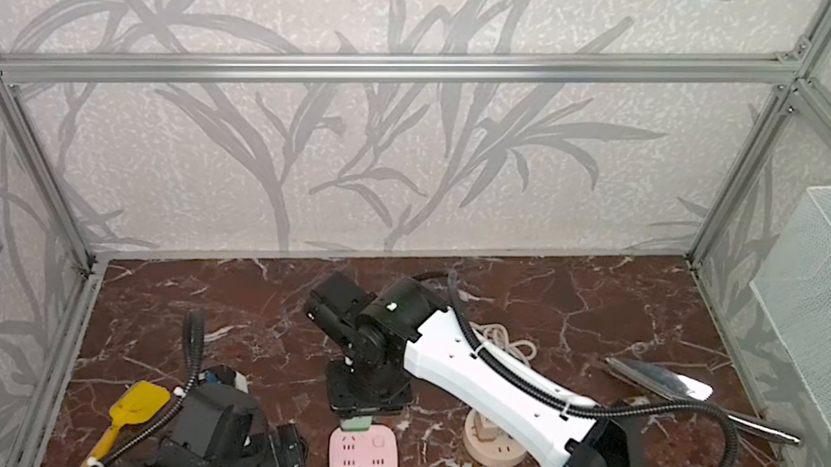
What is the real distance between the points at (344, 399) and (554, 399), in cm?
28.2
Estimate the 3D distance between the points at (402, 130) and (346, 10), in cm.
21.9
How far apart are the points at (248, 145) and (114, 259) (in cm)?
37.9
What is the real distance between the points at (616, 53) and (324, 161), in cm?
49.3
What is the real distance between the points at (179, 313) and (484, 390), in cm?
72.4
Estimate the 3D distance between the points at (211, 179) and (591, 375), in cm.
74.0
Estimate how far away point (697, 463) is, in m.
0.970
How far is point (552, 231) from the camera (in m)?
1.256
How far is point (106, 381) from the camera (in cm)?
106.1
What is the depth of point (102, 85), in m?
1.004
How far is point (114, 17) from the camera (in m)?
0.927
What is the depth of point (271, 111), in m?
1.049
